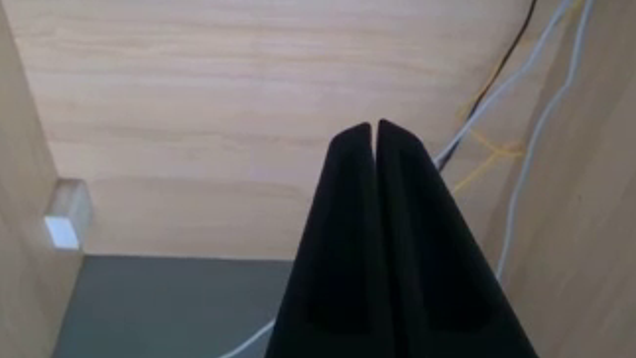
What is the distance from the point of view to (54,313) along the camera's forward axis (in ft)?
3.425

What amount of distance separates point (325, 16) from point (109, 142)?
39.0cm

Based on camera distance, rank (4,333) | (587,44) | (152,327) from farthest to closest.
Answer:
1. (152,327)
2. (4,333)
3. (587,44)

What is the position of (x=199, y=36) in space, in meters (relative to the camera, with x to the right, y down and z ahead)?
(-0.159, -0.185, 0.851)

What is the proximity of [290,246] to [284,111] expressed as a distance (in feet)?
1.028

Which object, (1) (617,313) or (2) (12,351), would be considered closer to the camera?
(1) (617,313)

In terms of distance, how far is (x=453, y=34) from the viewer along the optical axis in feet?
2.777

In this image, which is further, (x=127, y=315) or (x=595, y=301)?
(x=127, y=315)

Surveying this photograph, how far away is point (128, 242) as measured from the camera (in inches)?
45.35

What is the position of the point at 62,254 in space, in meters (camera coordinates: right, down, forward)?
(-0.418, 0.124, 1.055)

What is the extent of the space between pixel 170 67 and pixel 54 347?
50.6 centimetres

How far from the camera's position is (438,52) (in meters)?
0.867

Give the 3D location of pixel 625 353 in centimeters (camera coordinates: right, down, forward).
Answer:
(31.5, 18.1, 67.6)

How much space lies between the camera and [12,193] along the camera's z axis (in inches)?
34.37

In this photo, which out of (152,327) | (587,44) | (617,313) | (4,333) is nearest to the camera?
(617,313)

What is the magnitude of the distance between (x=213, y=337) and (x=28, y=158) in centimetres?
40.7

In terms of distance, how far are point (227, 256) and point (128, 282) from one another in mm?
174

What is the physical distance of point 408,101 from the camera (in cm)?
92.7

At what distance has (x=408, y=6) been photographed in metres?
0.820

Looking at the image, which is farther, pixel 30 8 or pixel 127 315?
pixel 127 315

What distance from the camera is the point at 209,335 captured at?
1082 millimetres

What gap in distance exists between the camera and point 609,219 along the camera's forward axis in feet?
2.362

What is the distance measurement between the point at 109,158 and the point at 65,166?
7.2 cm
